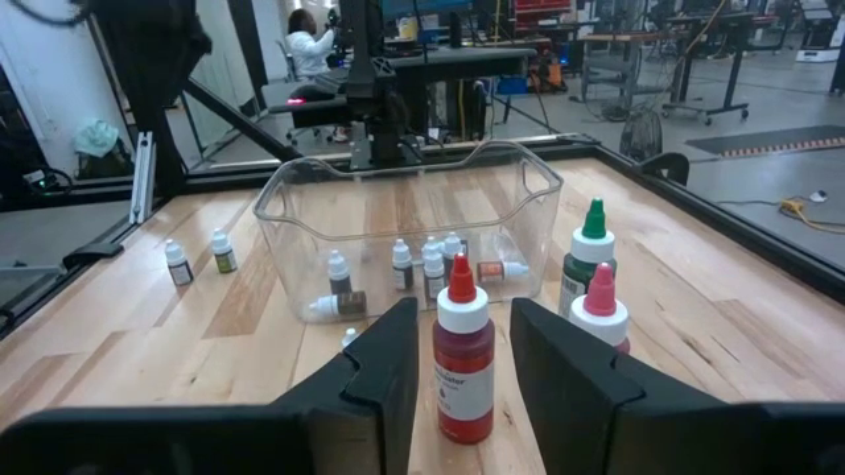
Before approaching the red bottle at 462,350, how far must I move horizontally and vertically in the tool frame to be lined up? 0.4 inches to the right and 3.1 inches down
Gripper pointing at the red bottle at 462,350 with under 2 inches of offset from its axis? no
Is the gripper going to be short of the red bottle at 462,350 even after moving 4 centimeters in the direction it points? yes
